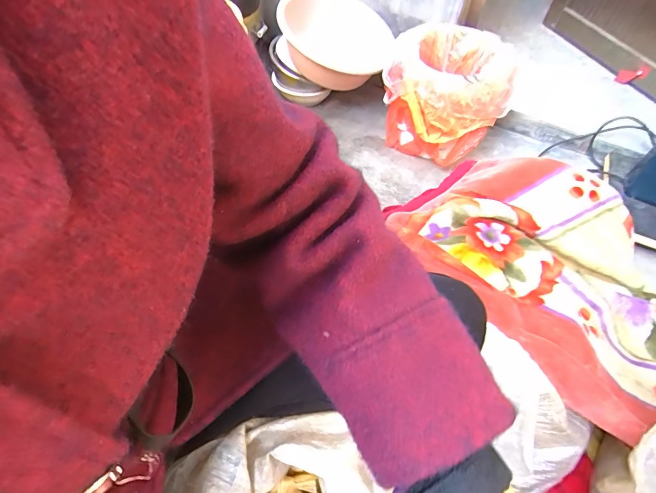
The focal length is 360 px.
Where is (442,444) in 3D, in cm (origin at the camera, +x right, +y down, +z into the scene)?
(5.6, 9.7, 17.9)

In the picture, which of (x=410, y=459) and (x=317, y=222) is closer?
(x=410, y=459)

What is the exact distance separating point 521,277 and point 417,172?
0.511m

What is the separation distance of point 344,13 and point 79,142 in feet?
3.948

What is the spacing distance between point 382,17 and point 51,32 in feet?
3.832

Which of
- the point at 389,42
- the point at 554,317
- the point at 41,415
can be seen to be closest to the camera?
the point at 41,415

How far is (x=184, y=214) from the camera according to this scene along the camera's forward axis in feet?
0.445

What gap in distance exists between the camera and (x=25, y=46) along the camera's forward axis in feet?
0.305

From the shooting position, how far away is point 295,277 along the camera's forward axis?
9.04 inches

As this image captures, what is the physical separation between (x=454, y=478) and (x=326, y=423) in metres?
0.191

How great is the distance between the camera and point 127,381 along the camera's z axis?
0.153 meters

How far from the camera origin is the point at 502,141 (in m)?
1.150

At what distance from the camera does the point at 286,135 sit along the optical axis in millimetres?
200

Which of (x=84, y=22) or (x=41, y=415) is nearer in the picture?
(x=84, y=22)

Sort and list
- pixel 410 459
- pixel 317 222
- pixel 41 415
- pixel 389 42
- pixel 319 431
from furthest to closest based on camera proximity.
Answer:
1. pixel 389 42
2. pixel 319 431
3. pixel 317 222
4. pixel 410 459
5. pixel 41 415

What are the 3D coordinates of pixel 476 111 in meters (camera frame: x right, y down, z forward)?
(0.352, -0.319, 0.862)

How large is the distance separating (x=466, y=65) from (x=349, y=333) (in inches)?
40.67

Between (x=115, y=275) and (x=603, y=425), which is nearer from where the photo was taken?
(x=115, y=275)

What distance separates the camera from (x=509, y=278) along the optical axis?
0.646 meters

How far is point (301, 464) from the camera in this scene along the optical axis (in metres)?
0.328

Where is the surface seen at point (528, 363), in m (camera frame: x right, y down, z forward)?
(0.274, 0.159, 0.498)

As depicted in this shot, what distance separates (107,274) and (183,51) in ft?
0.250

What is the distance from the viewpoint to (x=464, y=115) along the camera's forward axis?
2.905ft
